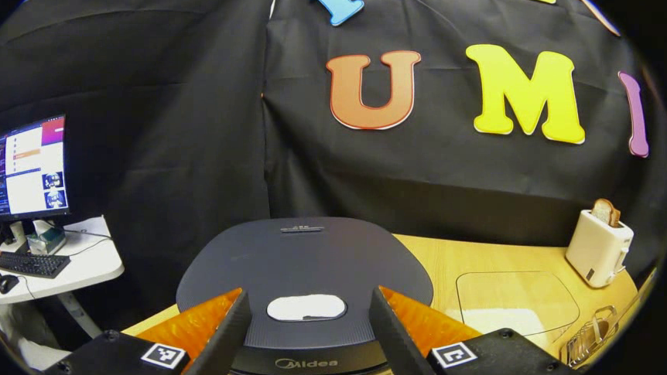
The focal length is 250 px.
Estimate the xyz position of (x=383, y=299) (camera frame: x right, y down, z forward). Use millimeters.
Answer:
(31, 75, 130)

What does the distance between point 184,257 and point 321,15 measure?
1.164 meters

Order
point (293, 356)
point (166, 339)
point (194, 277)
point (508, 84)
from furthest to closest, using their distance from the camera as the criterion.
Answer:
point (508, 84) → point (194, 277) → point (293, 356) → point (166, 339)

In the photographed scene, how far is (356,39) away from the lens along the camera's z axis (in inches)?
26.67

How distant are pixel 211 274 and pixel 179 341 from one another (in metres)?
0.118

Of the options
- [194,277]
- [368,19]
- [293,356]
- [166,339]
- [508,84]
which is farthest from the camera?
[368,19]

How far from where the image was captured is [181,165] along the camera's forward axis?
2.351 feet

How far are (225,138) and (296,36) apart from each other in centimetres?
52.1

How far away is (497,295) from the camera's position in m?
0.341

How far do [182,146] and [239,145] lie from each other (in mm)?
211

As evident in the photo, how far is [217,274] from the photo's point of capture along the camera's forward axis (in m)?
0.184

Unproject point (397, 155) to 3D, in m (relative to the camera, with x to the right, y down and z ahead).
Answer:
(0.177, -0.099, 0.659)

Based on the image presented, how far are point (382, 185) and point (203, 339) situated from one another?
64.5 cm

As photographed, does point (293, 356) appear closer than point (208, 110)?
Yes

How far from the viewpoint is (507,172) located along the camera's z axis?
0.509 metres

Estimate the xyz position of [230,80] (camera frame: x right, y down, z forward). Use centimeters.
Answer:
(-36.4, -44.6, 76.3)

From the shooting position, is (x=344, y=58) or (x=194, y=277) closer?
(x=194, y=277)

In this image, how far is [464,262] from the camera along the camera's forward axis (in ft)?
1.609

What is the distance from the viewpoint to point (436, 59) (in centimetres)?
55.7

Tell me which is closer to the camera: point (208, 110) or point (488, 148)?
point (488, 148)

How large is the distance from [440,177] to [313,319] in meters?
0.572

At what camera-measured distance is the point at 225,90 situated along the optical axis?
76.0 cm

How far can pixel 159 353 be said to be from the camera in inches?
2.08
